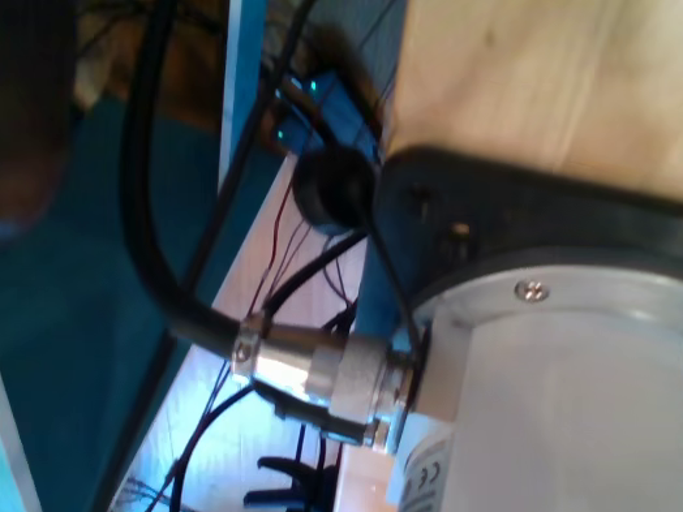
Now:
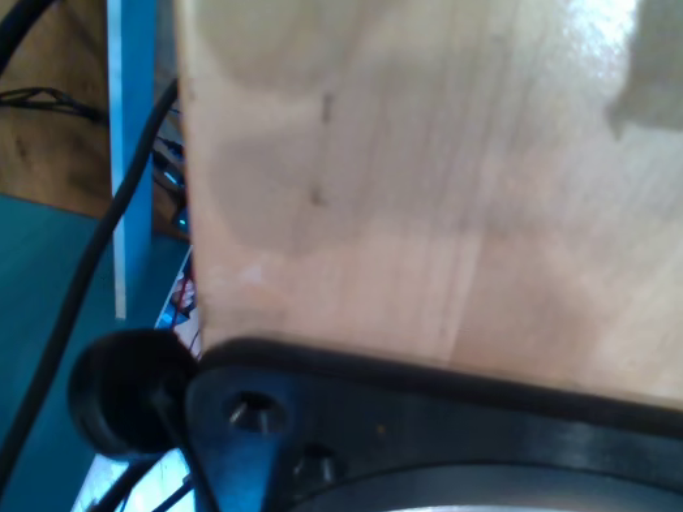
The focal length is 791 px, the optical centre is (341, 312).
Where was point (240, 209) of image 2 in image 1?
[436, 46]
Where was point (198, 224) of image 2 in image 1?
[405, 55]
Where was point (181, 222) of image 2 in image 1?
[279, 134]
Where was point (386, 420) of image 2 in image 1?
[512, 208]
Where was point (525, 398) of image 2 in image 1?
[612, 195]
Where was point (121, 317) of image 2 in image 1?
hidden
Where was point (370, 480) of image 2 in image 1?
[494, 257]
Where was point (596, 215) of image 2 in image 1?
[672, 57]
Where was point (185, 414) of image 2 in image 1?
[371, 202]
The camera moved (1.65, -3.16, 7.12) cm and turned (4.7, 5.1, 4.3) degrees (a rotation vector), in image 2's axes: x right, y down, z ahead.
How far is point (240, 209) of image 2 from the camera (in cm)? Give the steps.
Same point in image 1: (436, 46)
Lens distortion: small
Without the rotation = (436, 46) rotated by (-4.7, -5.1, -4.3) degrees = (347, 114)
Disparity in x = 347 - 240 = 107 px
Pixels from centre = 347 - 341 = 6 px
Depth = (focal length · move right - pixels from centre · move ahead) / disparity = (791 · 1.65 - 6 · 7.12) / 107 = (1305.15 - 42.72) / 107 = 1262.43 / 107 = 11.8 cm
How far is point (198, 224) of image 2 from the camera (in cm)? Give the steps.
Same point in image 1: (405, 55)
Lens distortion: small
Without the rotation = (405, 55) rotated by (-4.7, -5.1, -4.3) degrees = (317, 124)
Disparity in x = 317 - 198 = 119 px
Pixels from centre = 317 - 341 = -24 px
Depth = (focal length · move right - pixels from centre · move ahead) / disparity = (791 · 1.65 - (-24) · 7.12) / 119 = (1305.15 - (-170.88)) / 119 = 1476.03 / 119 = 12.4 cm
